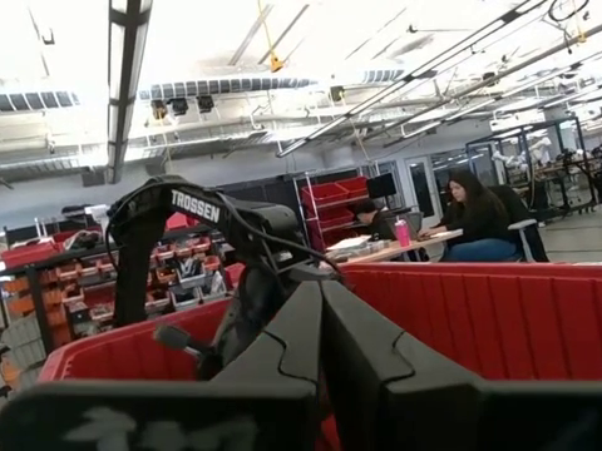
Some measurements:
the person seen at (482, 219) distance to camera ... 10 ft
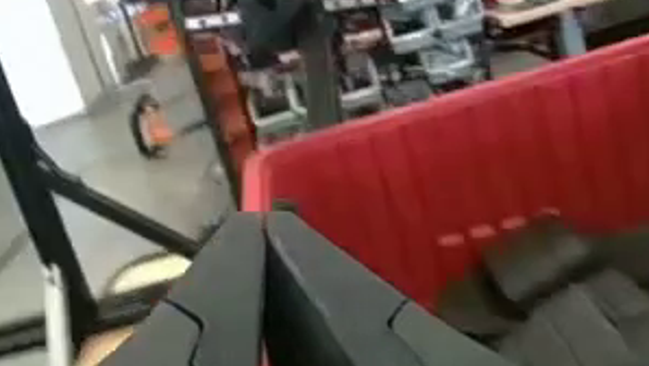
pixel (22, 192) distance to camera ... 3 ft
